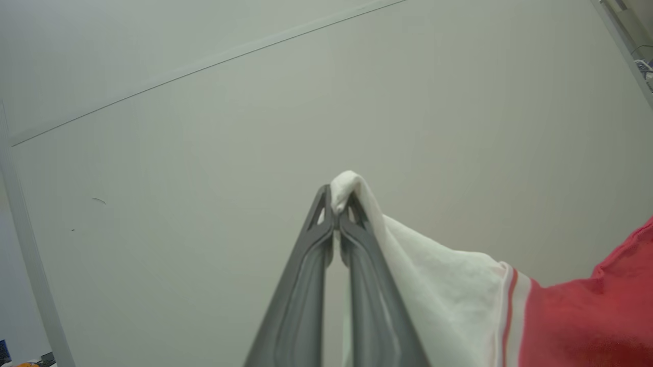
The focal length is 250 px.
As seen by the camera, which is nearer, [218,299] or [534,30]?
[218,299]

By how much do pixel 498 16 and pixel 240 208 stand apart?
0.60 meters

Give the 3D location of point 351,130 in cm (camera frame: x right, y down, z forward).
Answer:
(4.1, -7.7, 43.1)

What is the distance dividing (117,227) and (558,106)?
0.80m

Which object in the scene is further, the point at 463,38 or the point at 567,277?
the point at 463,38

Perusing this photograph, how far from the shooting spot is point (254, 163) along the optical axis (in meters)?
0.42

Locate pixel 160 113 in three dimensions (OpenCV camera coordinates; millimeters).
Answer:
(-296, -107, 435)

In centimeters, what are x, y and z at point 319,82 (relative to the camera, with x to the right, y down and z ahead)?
(-1.4, -16.4, 44.5)

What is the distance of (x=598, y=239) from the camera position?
15.89 inches

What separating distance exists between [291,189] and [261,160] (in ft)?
0.23

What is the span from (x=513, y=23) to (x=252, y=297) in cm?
68.7

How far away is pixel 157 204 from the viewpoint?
1.342 ft

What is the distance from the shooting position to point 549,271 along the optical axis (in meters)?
0.40

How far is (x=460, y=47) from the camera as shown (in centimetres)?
45.8

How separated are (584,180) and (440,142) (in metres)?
0.27

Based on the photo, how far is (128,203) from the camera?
40.9cm

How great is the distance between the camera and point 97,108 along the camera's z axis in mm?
435

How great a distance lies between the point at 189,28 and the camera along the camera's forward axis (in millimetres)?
460

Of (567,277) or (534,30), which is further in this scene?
(534,30)

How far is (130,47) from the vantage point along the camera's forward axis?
1.488 feet

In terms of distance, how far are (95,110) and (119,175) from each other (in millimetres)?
134
